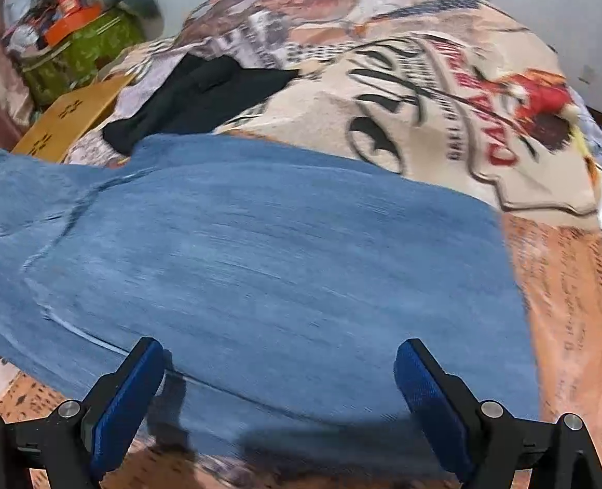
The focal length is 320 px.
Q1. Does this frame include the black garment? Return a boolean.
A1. True

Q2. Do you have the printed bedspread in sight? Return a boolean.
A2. True

